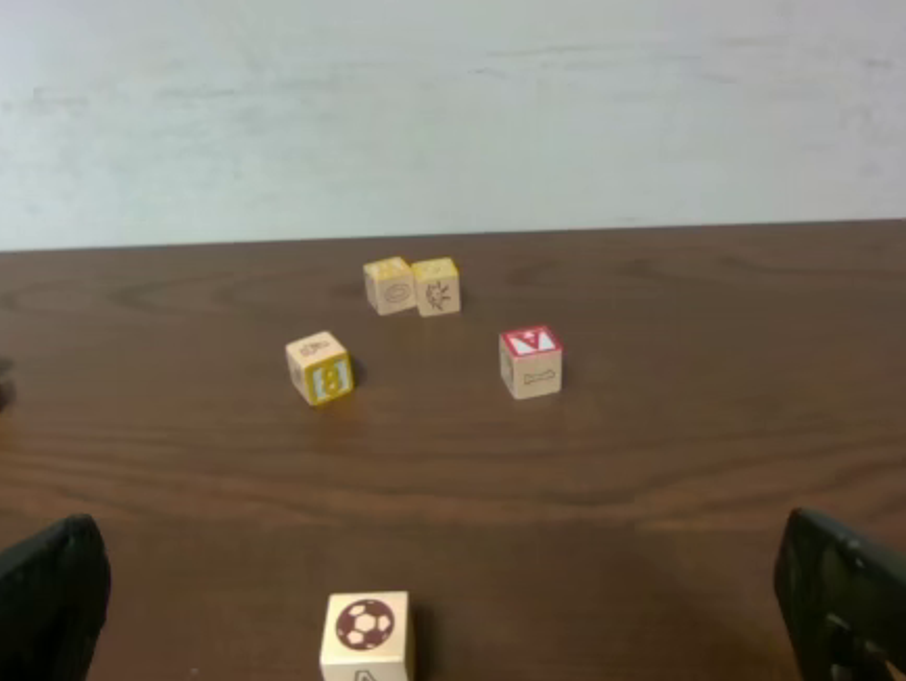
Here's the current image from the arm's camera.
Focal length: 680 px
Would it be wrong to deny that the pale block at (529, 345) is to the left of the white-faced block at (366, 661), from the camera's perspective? no
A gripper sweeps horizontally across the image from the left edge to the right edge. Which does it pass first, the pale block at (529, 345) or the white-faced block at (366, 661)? the white-faced block
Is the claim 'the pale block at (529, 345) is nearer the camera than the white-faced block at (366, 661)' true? no
